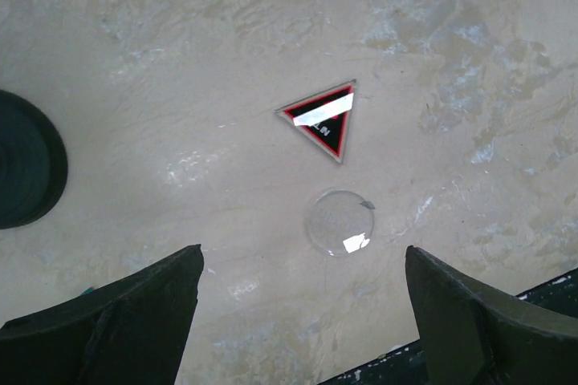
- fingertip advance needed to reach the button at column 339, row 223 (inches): 4.0
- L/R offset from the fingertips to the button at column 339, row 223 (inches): right: 0.9
